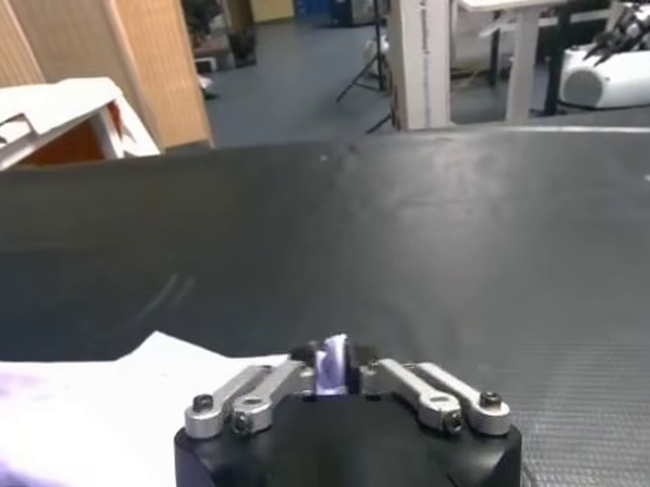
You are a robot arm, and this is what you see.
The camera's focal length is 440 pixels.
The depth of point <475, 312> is 10 inches.
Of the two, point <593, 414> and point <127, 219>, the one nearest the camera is point <593, 414>.
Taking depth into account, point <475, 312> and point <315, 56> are 185 inches apart.
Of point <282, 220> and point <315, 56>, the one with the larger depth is point <315, 56>.
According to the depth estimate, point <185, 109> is 97 inches from the camera.
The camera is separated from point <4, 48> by 77 inches.
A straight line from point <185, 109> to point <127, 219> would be 88 inches long.
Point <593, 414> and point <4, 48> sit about 101 inches from each other.
